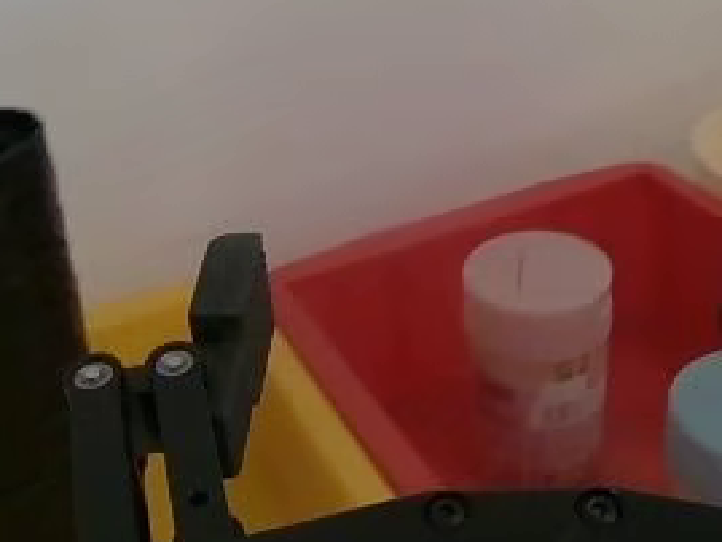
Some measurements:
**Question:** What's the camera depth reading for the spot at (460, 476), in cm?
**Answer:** 40.2 cm.

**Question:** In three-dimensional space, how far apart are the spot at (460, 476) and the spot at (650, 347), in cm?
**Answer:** 12.0 cm.

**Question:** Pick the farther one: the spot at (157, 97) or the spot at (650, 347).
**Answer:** The spot at (650, 347).

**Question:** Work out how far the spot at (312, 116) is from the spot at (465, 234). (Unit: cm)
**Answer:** 7.8 cm.

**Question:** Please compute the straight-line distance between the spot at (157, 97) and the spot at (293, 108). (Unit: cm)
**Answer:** 5.6 cm.

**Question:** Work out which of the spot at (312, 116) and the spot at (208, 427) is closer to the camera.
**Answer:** The spot at (208, 427).

